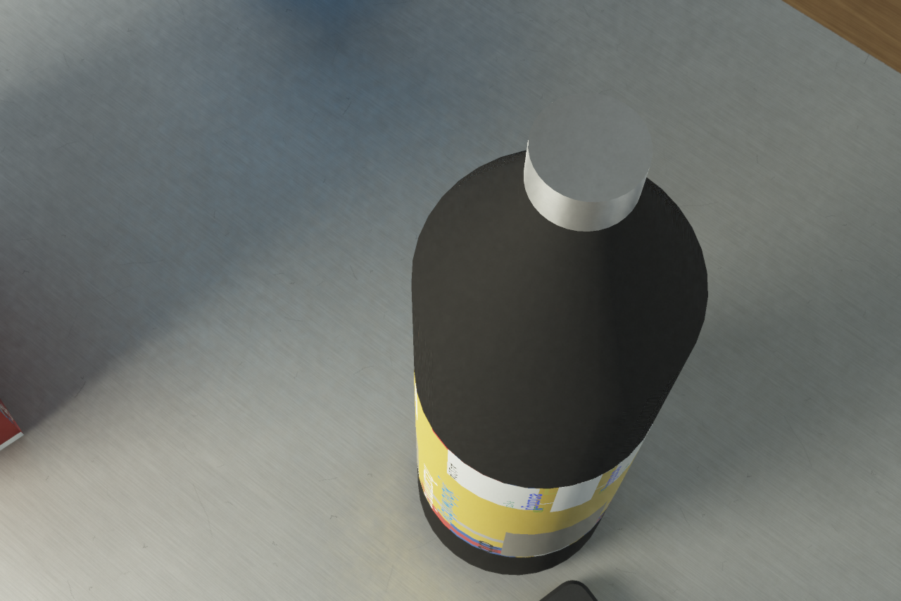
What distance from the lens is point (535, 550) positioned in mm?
531

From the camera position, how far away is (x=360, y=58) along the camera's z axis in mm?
683

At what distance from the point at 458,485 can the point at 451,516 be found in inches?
2.15

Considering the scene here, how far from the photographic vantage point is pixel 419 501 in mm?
591

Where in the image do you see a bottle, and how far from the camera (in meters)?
[547, 334], 0.345 meters

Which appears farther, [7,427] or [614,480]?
[7,427]

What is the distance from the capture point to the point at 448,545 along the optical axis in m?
0.575

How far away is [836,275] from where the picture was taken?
0.638 metres

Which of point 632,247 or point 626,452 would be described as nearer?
point 632,247

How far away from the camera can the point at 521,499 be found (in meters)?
0.450

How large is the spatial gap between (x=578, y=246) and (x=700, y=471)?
0.990 ft

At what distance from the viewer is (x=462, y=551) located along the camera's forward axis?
1.856 ft

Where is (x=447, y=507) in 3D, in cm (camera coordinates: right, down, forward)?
(-0.1, 8.3, 51.4)

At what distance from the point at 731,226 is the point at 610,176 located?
0.358m

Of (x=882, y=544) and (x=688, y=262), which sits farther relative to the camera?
(x=882, y=544)

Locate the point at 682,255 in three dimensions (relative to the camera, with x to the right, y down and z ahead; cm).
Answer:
(6.5, -1.3, 36.0)

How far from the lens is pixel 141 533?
58.3cm

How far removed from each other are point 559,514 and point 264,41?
33.4 centimetres
